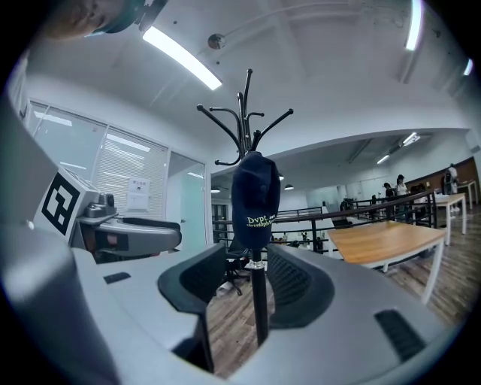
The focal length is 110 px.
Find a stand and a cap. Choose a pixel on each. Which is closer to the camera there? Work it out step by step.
Stand: pixel (244, 143), depth: about 40.5 cm
Cap: pixel (256, 183), depth: about 28.0 cm
Depths: 28.0 < 40.5
Answer: cap
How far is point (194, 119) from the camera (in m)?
2.24
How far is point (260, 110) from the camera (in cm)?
209.4
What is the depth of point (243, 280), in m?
1.56
